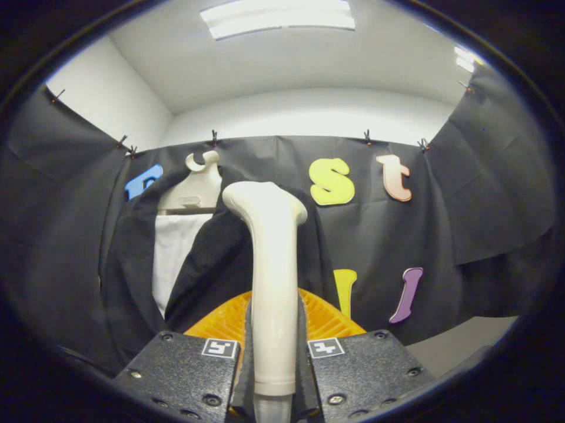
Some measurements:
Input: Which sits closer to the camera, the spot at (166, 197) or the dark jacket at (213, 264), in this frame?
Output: The dark jacket at (213, 264).
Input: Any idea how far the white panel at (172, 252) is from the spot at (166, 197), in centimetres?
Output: 12.4 centimetres.
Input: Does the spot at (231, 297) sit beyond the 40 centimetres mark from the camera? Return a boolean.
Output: False
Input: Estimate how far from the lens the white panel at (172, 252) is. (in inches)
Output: 9.3 inches.
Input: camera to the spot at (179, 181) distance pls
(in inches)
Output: 12.4 inches.
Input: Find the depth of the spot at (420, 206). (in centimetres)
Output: 71.9 centimetres.
